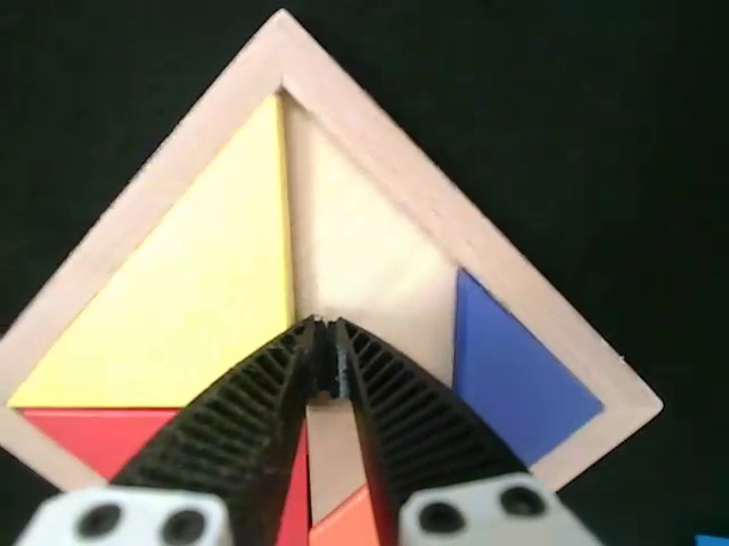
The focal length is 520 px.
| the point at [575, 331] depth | 124 millimetres |
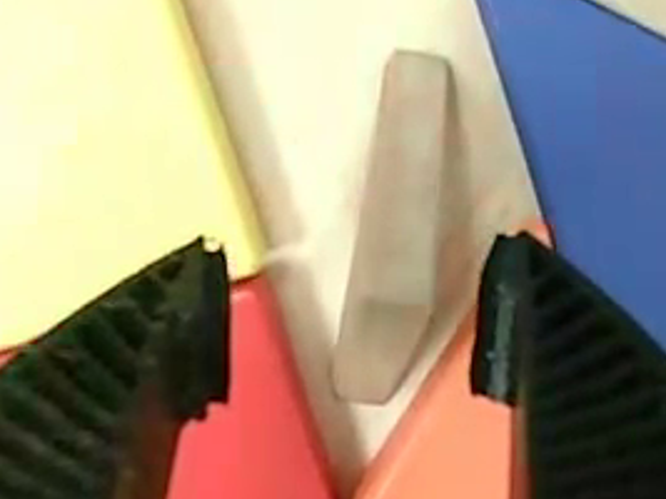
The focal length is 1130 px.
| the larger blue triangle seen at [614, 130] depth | 147 millimetres |
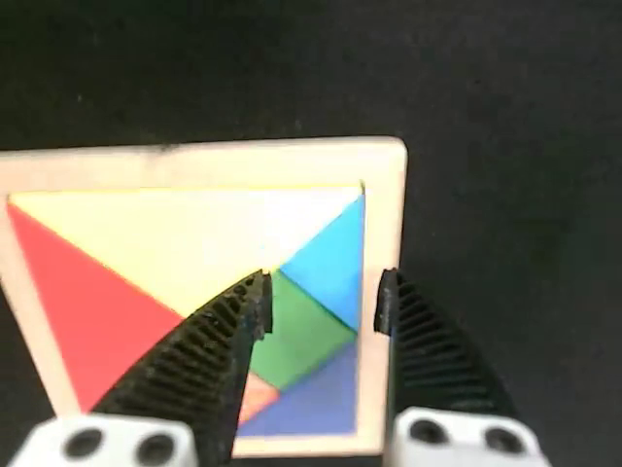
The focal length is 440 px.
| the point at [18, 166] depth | 140 millimetres |
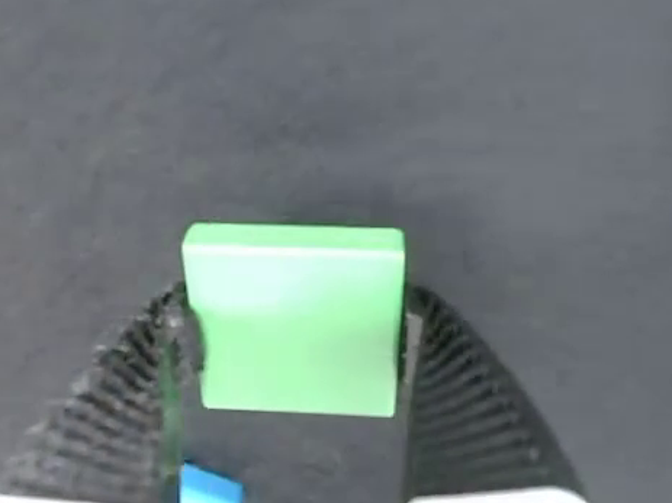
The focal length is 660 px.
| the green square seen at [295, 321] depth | 122 millimetres |
